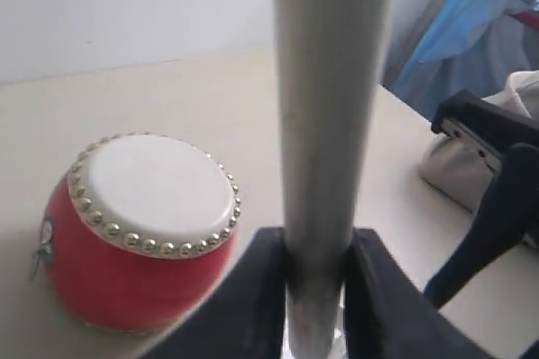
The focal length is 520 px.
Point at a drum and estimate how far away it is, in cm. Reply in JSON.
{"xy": [140, 219], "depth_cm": 34.0}
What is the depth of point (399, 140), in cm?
84.4
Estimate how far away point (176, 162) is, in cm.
40.0
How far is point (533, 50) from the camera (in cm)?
187.9
